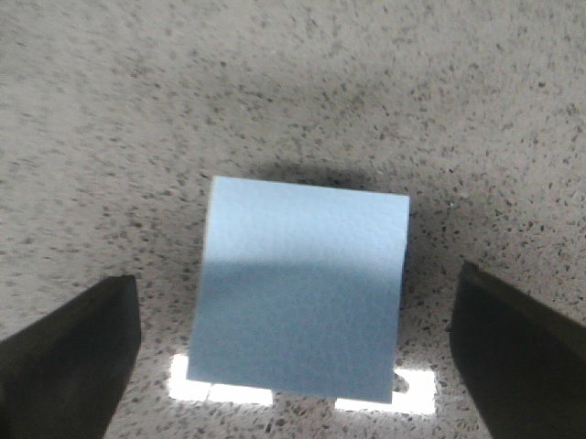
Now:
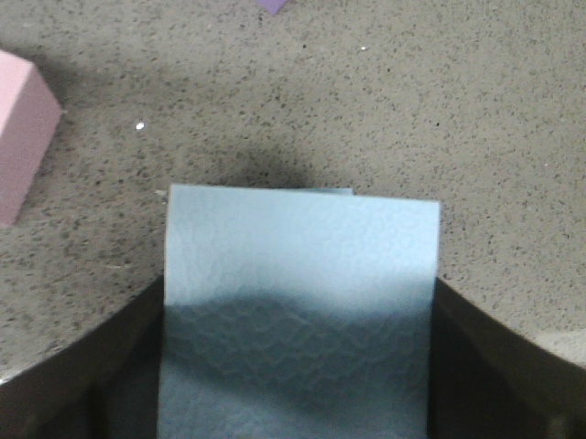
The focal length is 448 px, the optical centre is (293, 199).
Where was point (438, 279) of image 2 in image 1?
on the gripper
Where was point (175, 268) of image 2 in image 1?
moved
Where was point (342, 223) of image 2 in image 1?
moved
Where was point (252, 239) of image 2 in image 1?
moved
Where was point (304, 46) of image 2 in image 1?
out of view
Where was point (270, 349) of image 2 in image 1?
moved
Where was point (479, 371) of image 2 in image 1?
on the gripper
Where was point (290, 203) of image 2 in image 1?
moved
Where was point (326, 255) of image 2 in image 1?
moved
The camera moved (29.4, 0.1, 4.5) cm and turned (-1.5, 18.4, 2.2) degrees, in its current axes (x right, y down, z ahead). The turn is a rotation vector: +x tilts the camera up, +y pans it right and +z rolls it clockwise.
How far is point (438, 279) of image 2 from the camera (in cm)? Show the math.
In image 1: it moves with the camera, so can't triangulate
Estimated depth ~ 10.5 cm
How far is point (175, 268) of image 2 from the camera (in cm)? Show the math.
In image 1: it moved, so can't triangulate
Estimated depth ~ 9.8 cm
